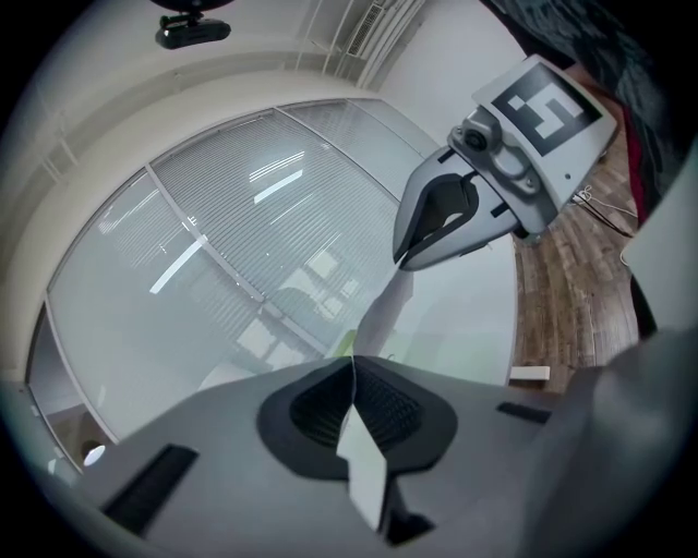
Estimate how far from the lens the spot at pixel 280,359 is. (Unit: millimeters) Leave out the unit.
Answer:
555
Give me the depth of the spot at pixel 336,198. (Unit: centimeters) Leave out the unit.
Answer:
84.5
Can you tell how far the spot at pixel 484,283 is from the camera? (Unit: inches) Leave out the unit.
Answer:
12.3
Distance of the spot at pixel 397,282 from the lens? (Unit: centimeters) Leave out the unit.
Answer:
15.6
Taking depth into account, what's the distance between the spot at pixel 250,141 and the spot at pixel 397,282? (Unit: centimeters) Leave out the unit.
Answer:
118.3
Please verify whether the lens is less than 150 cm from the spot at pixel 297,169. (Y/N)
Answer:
Y
